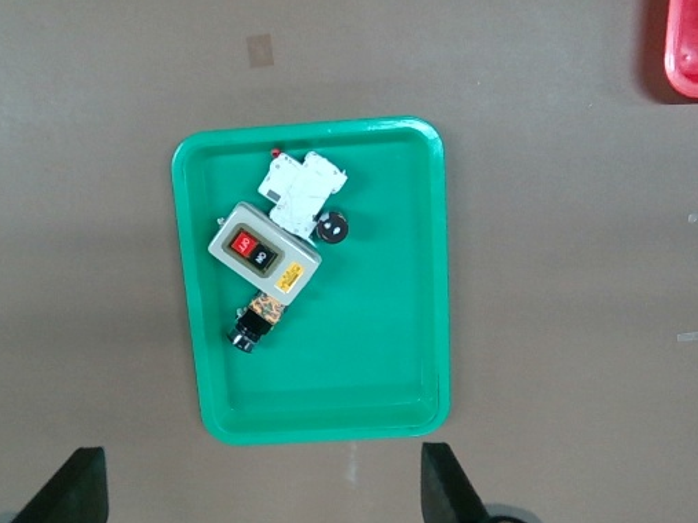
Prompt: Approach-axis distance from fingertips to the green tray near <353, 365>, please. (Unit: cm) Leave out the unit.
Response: 40.8

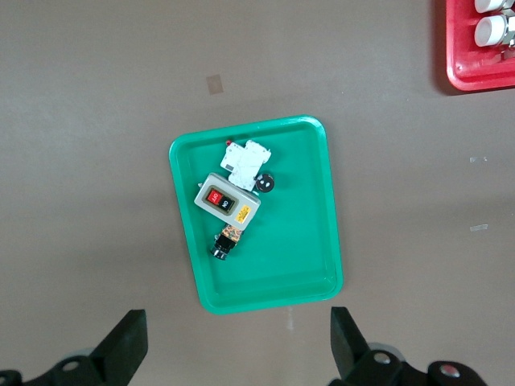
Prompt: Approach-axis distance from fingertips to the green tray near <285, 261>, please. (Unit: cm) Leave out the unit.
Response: 40.9

